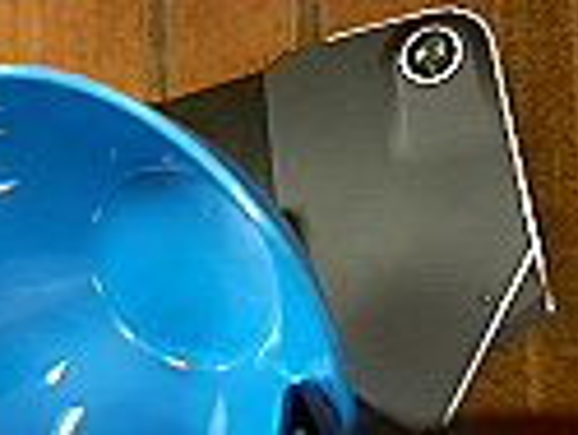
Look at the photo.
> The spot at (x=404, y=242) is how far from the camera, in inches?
17.2 in.
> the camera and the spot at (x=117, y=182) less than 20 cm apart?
Yes.
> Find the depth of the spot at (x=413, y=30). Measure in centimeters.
43.7 cm.
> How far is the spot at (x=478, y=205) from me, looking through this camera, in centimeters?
41.8 cm.
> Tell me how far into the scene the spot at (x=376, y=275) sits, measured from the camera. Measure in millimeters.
443 mm.
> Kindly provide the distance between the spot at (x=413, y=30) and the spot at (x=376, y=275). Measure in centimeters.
25.4 cm.
